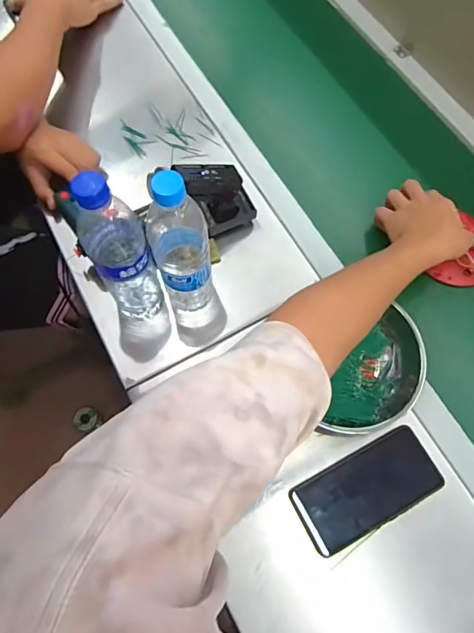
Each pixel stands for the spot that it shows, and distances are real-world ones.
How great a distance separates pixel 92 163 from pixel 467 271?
1.839ft

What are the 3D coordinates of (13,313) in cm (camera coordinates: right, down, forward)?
(-42.9, -0.7, 83.7)

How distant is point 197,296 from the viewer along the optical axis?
1.915 ft

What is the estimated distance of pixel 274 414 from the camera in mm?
309

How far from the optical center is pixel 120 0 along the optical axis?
81.5cm

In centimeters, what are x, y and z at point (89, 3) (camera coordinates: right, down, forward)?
(-25.6, -54.2, 75.5)

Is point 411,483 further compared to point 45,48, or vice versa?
point 45,48

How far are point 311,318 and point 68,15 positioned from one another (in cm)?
68.5

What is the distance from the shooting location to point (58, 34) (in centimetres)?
69.0

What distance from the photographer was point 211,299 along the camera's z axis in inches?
23.99

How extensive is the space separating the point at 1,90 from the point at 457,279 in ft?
2.22

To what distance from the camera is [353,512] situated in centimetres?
48.0

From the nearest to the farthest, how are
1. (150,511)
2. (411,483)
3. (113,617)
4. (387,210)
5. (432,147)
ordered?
(113,617)
(150,511)
(411,483)
(387,210)
(432,147)

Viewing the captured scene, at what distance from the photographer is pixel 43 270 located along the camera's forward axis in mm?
832

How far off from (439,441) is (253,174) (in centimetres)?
45.8

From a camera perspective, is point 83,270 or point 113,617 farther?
point 83,270

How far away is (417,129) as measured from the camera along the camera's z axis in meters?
1.03

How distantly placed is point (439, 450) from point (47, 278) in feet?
2.40

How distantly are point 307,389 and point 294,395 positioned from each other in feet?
0.05

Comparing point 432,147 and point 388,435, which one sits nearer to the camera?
point 388,435

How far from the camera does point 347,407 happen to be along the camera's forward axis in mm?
523

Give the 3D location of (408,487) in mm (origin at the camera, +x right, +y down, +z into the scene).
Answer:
(193, 191, 489)

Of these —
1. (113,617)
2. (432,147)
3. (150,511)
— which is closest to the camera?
(113,617)
